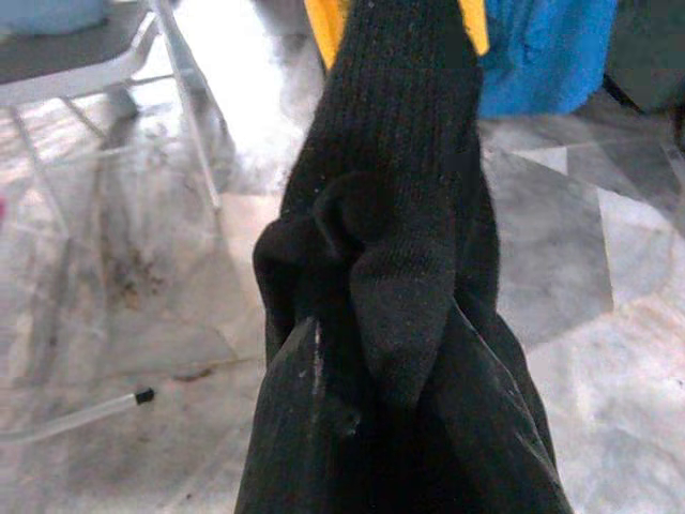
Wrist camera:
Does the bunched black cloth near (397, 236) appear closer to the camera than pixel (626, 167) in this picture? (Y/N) Y
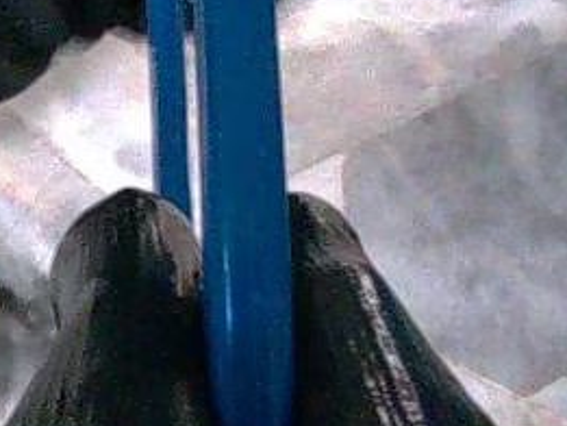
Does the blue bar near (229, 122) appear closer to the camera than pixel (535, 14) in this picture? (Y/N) Y
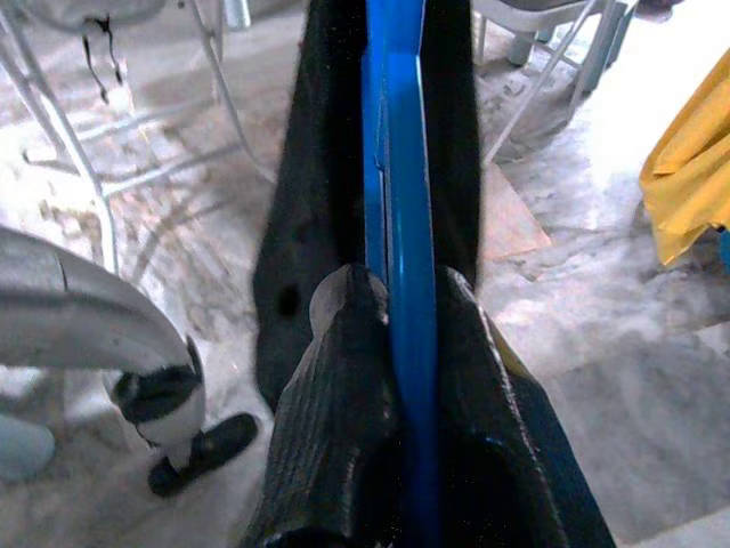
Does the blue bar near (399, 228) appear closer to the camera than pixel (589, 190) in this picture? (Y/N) Y
